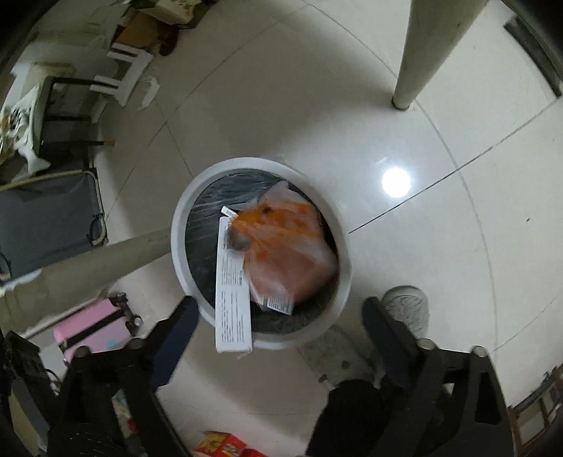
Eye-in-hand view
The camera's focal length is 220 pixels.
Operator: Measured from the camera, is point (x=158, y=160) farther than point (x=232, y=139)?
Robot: Yep
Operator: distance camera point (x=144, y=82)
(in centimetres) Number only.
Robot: 54.9
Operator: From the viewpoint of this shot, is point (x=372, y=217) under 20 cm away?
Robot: Nope
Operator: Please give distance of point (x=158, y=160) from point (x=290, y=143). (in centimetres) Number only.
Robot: 44.0
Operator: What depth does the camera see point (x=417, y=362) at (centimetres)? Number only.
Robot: 6.1
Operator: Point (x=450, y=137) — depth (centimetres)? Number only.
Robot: 30.4
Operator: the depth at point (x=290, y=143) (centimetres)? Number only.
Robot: 43.2
